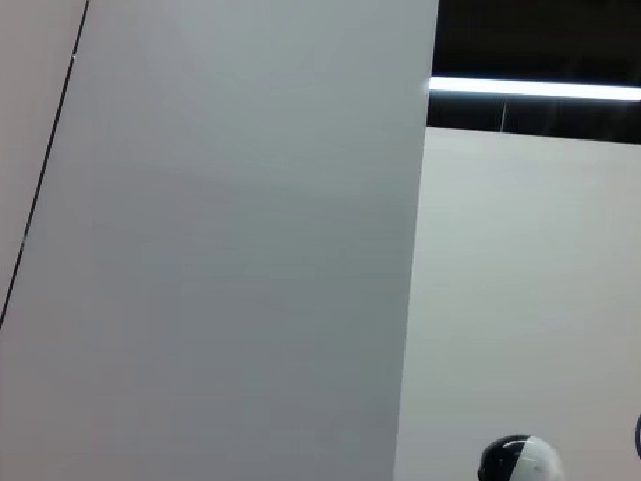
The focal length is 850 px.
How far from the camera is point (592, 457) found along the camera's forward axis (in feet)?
8.89

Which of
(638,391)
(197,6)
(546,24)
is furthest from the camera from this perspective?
(546,24)

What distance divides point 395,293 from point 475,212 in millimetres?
2339

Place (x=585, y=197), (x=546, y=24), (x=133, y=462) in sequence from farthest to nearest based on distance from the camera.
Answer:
1. (x=546, y=24)
2. (x=585, y=197)
3. (x=133, y=462)

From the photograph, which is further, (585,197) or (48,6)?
(585,197)

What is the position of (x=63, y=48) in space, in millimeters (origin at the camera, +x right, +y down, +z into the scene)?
(-279, -209, 907)

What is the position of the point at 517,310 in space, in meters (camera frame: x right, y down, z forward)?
(0.660, 0.235, 2.926)

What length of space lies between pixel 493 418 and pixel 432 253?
60.7cm

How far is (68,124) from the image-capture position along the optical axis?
907 mm

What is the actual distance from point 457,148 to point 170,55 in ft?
7.93

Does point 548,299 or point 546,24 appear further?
point 546,24

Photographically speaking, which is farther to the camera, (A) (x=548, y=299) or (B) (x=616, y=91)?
(B) (x=616, y=91)

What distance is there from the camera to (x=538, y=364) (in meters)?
2.83

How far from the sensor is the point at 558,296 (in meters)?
2.97

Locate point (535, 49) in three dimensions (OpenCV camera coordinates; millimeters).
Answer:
(924, -826, 3756)

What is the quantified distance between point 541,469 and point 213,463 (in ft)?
4.66

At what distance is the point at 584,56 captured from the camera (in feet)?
12.36

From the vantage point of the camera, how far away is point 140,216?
872 millimetres

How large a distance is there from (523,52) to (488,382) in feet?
5.44

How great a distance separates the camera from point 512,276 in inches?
117.77

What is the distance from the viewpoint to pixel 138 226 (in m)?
0.87

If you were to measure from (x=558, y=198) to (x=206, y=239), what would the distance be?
2523 millimetres

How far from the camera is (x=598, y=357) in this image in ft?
9.43
